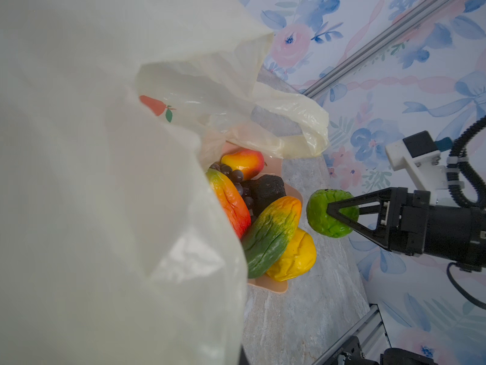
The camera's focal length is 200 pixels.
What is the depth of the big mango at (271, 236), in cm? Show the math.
Actual size ≈ 4.7 cm
Edge pixels: (254, 223), (285, 248)
Apparent size = √((285 - 254)² + (248 - 223)²) = 40 px
Depth = focal length · actual size / apparent size = 200 · 4.7 / 40 = 23.5 cm
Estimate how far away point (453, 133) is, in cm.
53.4
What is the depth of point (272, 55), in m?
0.656
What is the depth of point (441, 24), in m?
0.565
